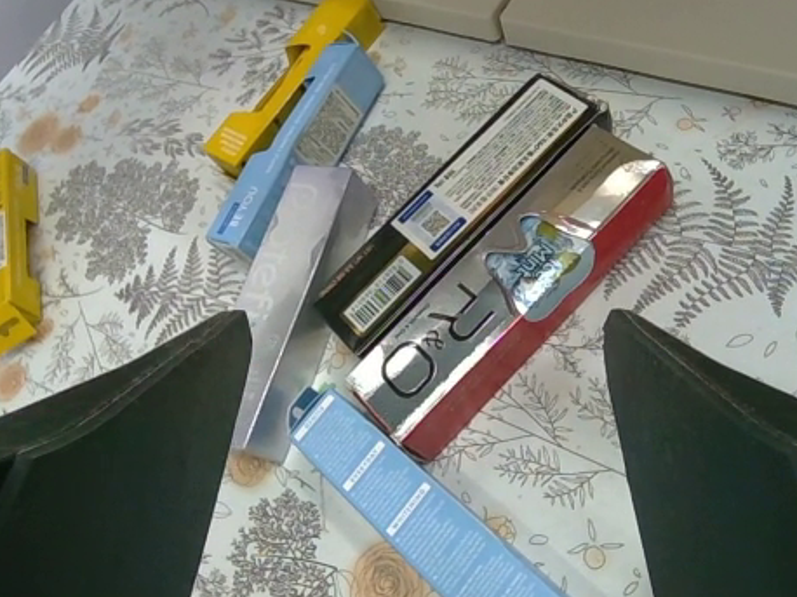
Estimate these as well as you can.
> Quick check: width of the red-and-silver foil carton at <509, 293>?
Around 5.7cm
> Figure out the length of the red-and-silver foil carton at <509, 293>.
Around 18.3cm
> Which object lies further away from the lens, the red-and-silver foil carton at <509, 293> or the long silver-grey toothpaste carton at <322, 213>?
The long silver-grey toothpaste carton
